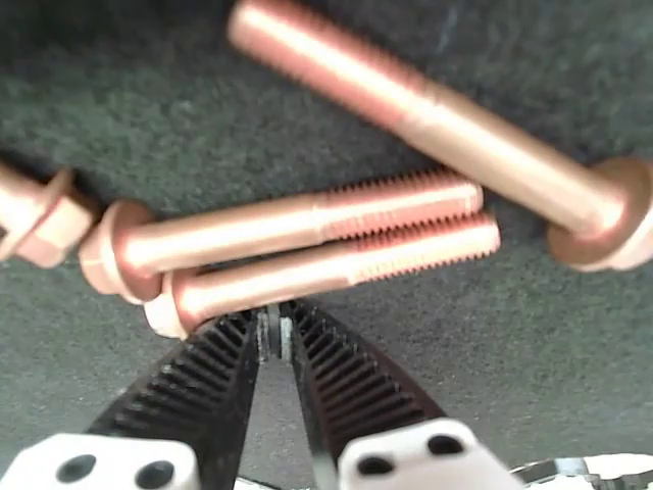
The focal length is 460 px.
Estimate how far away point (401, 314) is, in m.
0.140
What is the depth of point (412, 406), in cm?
8.8
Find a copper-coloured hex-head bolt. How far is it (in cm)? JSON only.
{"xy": [597, 209], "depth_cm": 8.9}
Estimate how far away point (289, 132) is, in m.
0.091
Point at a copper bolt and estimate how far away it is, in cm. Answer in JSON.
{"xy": [194, 298], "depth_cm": 11.5}
